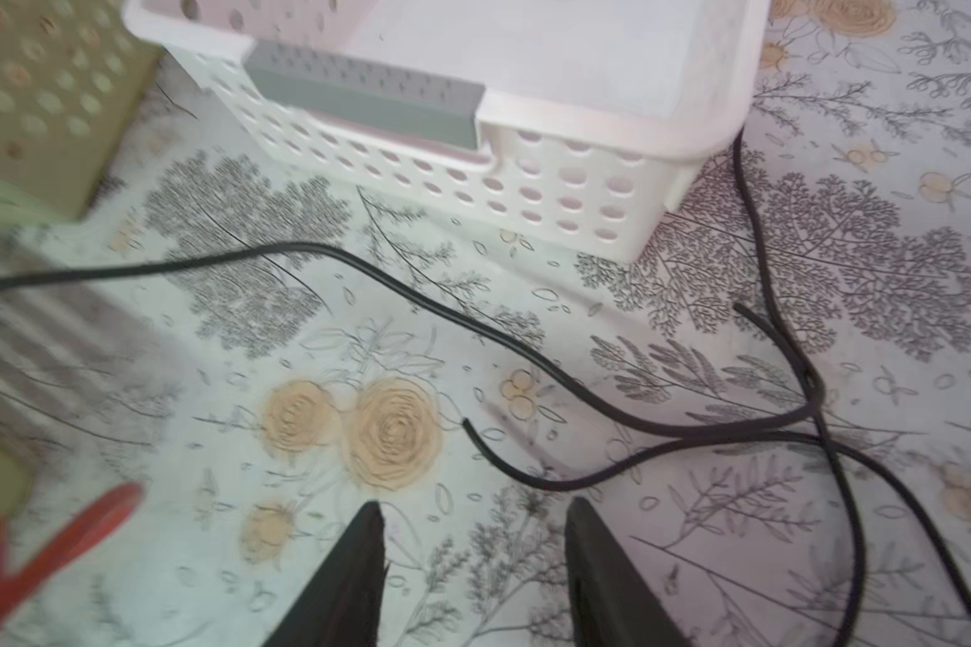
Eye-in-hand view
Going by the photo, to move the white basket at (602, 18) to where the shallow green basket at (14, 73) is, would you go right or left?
Left
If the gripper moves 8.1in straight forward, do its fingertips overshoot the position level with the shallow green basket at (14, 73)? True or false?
True
